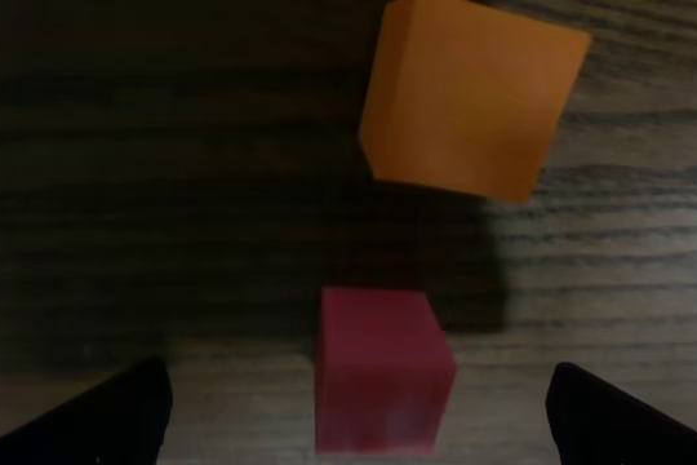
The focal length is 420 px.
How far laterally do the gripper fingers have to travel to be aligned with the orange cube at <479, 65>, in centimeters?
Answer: right: 1.7
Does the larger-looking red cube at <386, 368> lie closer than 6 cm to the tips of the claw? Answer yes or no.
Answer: yes
